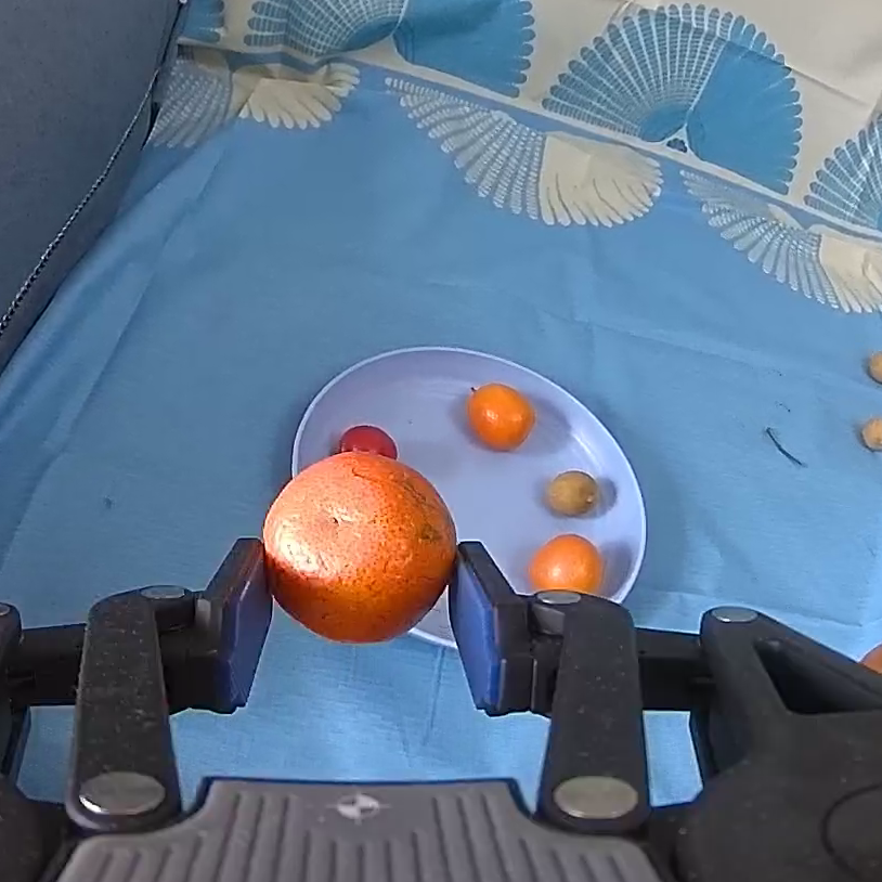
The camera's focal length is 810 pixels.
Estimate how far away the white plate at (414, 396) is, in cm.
44.0
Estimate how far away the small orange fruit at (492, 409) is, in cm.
45.6
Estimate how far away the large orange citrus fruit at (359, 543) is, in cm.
14.1
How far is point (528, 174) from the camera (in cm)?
64.3
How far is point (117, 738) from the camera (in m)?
0.07
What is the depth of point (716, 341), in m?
0.56
